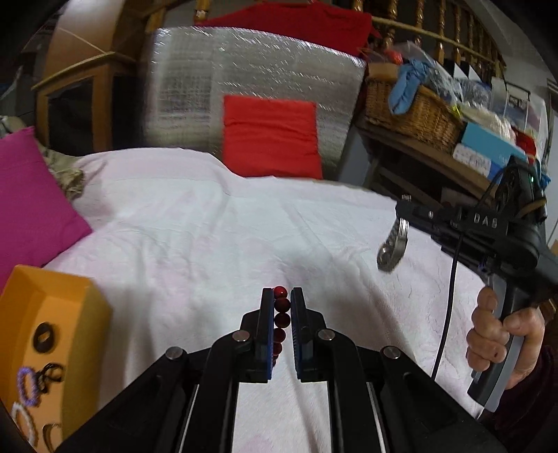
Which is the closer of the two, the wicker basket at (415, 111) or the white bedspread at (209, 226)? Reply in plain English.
The white bedspread is in front.
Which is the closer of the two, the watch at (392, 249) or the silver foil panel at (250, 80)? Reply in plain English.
The watch is in front.
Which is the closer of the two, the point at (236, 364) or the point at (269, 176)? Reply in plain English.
The point at (236, 364) is in front.
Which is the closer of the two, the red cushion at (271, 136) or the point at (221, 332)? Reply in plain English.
The point at (221, 332) is in front.
